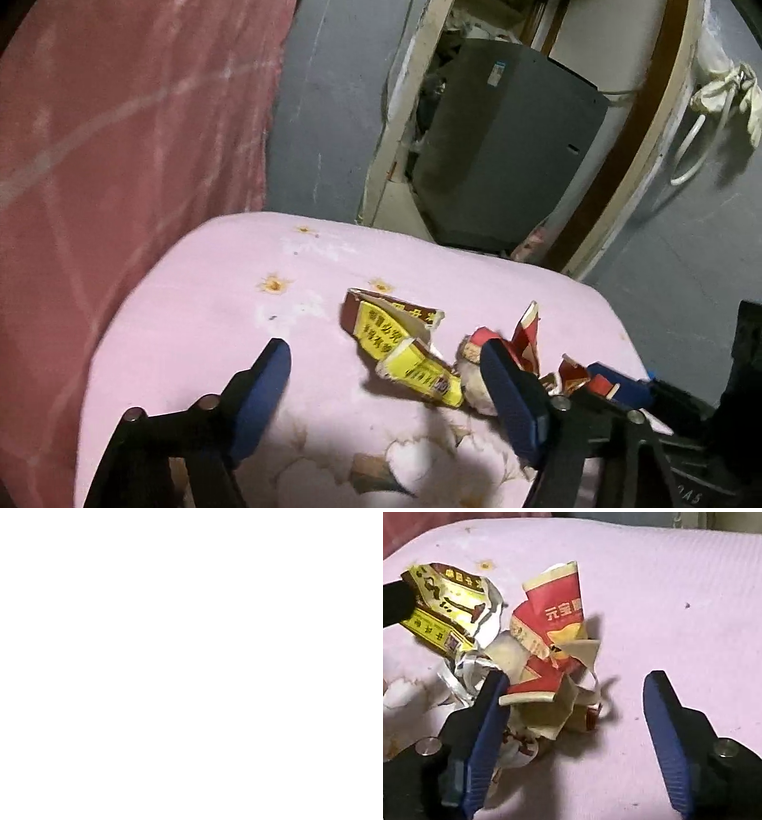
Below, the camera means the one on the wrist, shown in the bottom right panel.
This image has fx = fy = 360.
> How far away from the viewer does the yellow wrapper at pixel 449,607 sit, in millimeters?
Somewhere near 202 millimeters.
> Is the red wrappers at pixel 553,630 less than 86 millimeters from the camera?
no
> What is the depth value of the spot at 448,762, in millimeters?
The depth is 81 millimeters.
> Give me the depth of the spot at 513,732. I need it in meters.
0.126 meters or so.
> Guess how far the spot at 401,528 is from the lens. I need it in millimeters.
I'd say 340 millimeters.
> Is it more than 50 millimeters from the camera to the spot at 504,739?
yes
